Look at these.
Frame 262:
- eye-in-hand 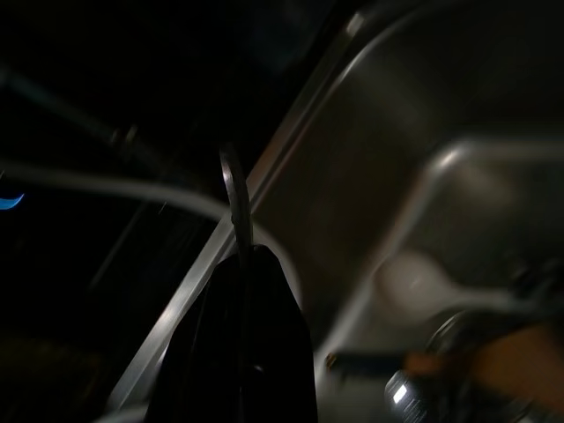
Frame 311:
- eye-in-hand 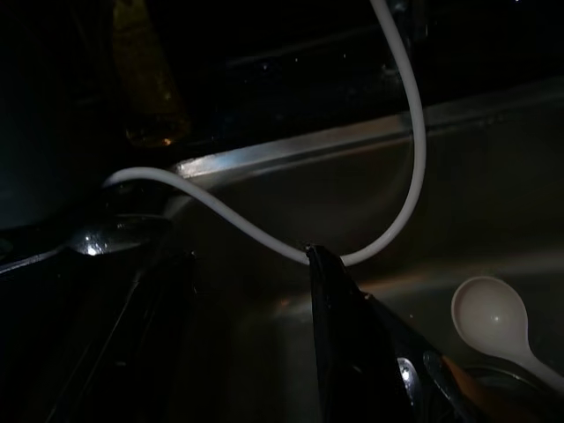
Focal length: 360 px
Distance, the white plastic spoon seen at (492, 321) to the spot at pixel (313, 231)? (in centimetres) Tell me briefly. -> Close to 20.0 cm.
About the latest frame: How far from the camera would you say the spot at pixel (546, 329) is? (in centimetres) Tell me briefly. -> About 34.5 cm.
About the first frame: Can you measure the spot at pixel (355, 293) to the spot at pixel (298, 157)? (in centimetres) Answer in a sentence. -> I get 18.4 cm.
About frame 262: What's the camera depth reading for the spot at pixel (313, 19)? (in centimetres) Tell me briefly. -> About 41.8 cm.
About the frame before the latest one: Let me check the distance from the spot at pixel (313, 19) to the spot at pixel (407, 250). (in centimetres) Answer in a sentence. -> It comes to 29.3 cm.
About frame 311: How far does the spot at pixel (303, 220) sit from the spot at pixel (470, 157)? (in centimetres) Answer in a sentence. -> I get 17.4 cm.
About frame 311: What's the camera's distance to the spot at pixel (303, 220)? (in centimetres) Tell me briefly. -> Approximately 37.8 cm.
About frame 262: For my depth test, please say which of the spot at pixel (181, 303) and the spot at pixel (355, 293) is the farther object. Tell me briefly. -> Looks like the spot at pixel (355, 293).
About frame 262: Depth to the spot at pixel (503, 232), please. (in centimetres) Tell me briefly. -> 36.3 cm, roughly.
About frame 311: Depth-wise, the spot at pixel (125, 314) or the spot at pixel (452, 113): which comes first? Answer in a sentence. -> It looks like the spot at pixel (125, 314) is nearer.
